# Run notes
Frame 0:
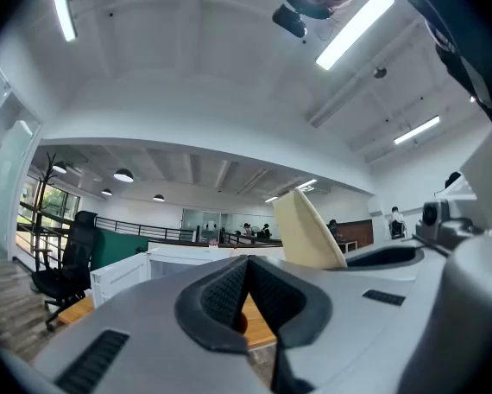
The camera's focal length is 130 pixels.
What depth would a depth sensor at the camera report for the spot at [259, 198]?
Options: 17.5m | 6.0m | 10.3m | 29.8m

6.0m

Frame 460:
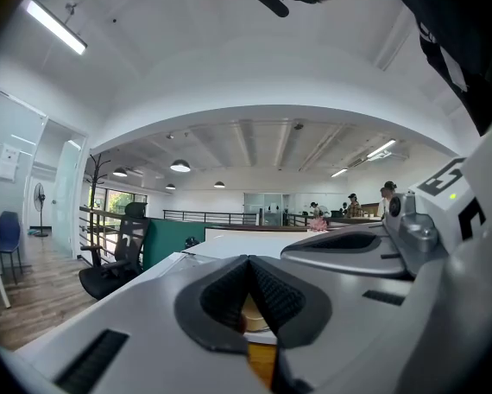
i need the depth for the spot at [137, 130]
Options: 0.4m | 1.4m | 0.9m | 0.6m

1.4m

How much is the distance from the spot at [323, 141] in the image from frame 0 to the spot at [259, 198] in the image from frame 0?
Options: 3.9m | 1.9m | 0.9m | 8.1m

3.9m

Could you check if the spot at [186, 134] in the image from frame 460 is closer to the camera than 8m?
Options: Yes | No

Yes

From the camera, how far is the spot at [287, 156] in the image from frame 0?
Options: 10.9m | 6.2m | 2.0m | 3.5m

2.0m

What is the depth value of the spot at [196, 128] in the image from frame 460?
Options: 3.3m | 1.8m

3.3m

